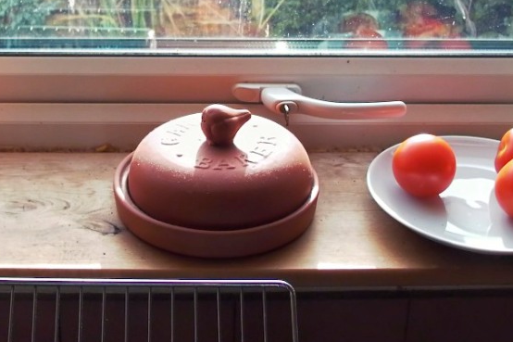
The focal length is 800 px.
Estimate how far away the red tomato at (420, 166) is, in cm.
92.1
